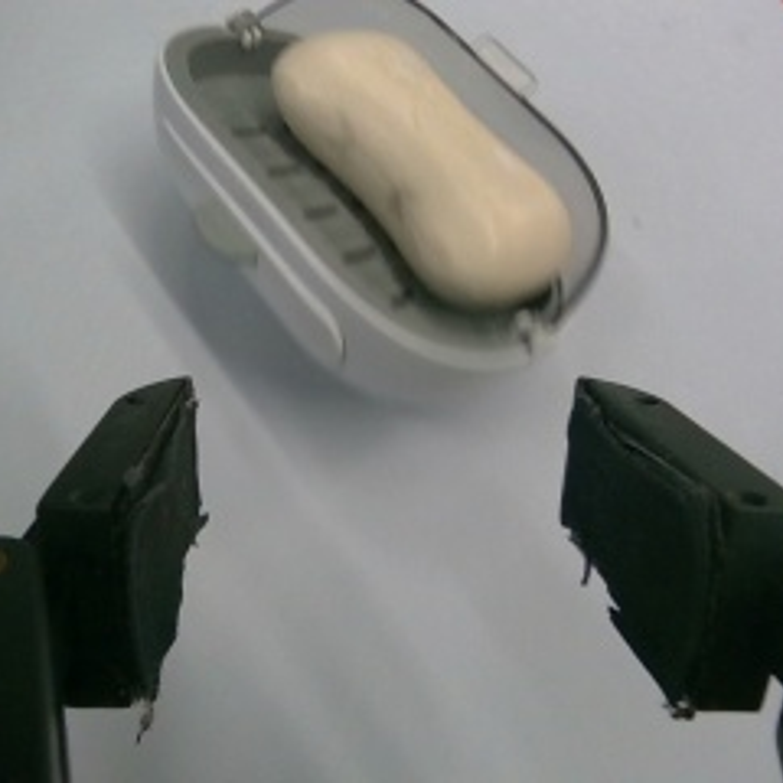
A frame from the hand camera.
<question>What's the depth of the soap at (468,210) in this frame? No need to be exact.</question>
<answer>About 16 centimetres.</answer>
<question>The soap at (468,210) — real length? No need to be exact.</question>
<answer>About 9 centimetres.</answer>
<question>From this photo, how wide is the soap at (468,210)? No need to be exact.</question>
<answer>About 3 centimetres.</answer>
